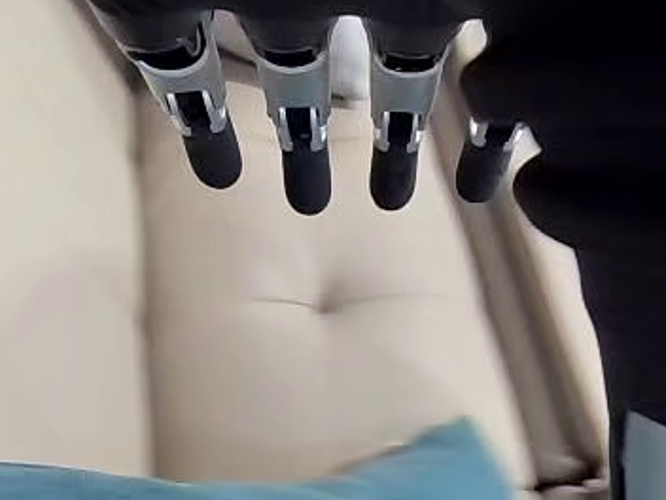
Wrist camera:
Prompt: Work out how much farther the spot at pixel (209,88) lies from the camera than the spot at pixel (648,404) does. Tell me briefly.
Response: 5.8 cm.

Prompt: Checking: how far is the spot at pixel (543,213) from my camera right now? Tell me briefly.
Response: 7.7 cm.

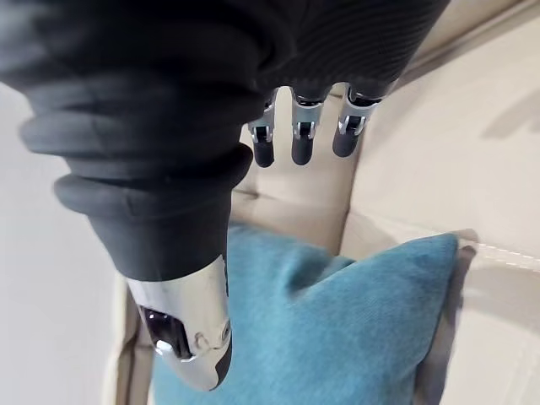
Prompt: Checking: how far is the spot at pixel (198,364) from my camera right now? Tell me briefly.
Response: 8.7 cm.

